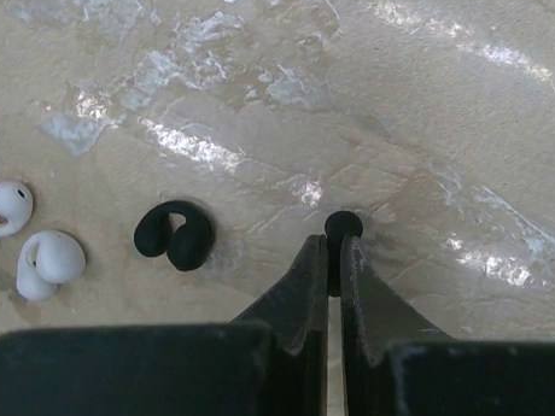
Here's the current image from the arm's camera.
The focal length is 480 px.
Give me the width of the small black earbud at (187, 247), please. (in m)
0.019 m
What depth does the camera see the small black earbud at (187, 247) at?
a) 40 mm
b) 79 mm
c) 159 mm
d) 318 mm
c)
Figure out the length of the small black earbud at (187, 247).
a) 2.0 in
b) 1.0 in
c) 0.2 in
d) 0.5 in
b)
